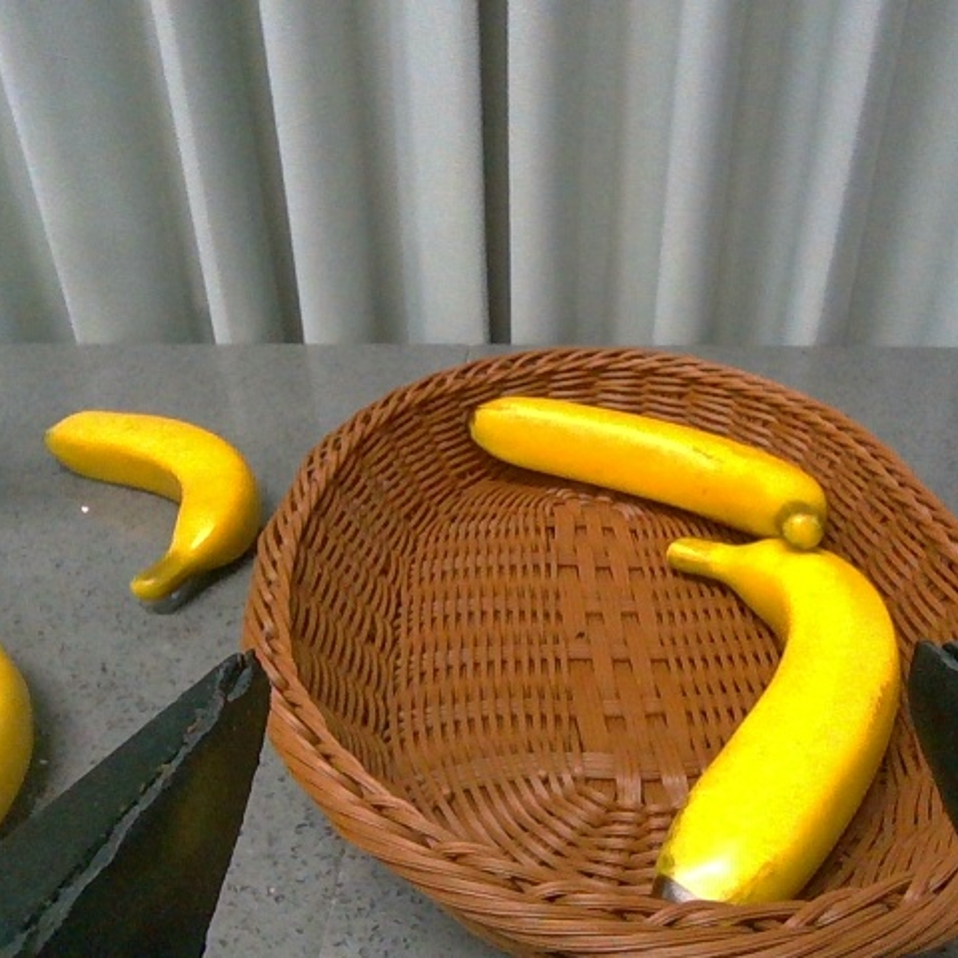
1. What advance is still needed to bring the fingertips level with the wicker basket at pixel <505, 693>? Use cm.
around 14.2 cm
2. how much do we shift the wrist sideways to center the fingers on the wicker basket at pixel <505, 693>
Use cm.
left: 0.6 cm
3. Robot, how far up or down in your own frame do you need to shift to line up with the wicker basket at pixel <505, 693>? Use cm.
down: 14.5 cm
